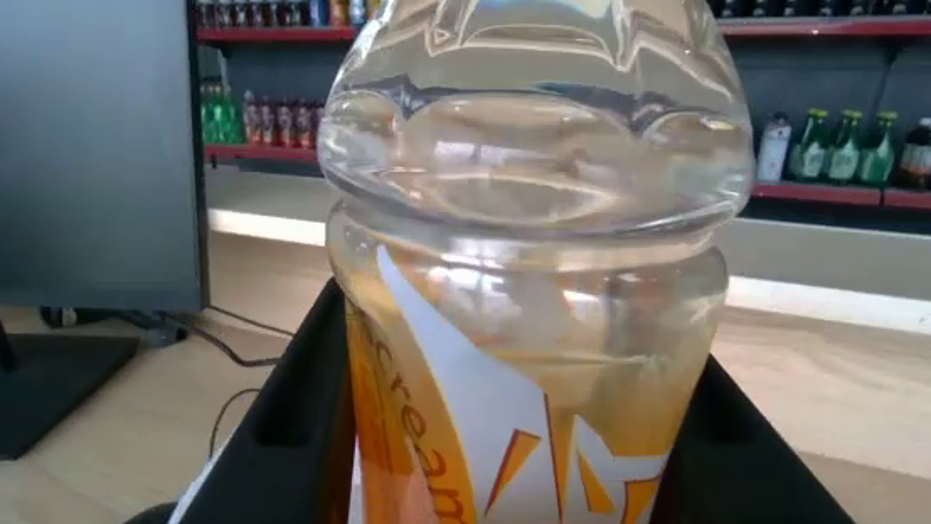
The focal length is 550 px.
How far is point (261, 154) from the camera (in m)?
1.803
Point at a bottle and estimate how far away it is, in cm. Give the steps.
Position in the image: (879, 155)
Edge pixels: (871, 186), (890, 111)
Apparent size = √((890 - 871)² + (186 - 111)²) = 77 px
Real size ≈ 20.8 cm
Distance = focal length · real size / apparent size = 550 · 20.8 / 77 = 148.6 cm
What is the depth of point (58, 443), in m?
0.452
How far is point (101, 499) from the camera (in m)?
0.396
